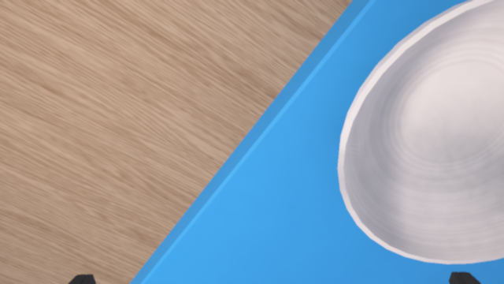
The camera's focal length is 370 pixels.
[request] Tell me the along-axis distance from the gripper's tips to the bowl at (432,141).
A. 78 millimeters
B. 134 millimeters
[reply] B. 134 millimeters
[request] How much should the claw move across and up or down to aim at the surface at (420,80)?
A. 91 millimeters to the left / 11 millimeters up
B. 91 millimeters to the right / 11 millimeters up
[reply] B. 91 millimeters to the right / 11 millimeters up
[request] Determine the axial distance between the fingertips and the surface at (290,136).
A. 244 millimeters
B. 136 millimeters
C. 437 millimeters
D. 76 millimeters
[reply] B. 136 millimeters
[request] Estimate the camera's range to the surface at (383,211).
A. 158 millimeters
B. 106 millimeters
C. 236 millimeters
D. 71 millimeters
[reply] C. 236 millimeters
[request] Report the depth value at the surface at (420,80).
A. 219 millimeters
B. 782 millimeters
C. 334 millimeters
D. 512 millimeters
[reply] A. 219 millimeters
[request] For alignment with the bowl at (432,141), would you move the gripper left or right?
A. right
B. left
[reply] A. right
